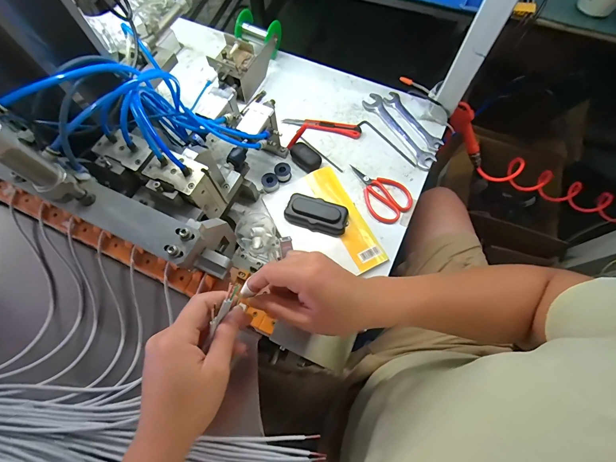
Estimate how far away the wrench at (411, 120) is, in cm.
61.0
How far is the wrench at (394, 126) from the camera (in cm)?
59.9
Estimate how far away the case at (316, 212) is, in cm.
52.7
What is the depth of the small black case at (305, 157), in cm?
57.1
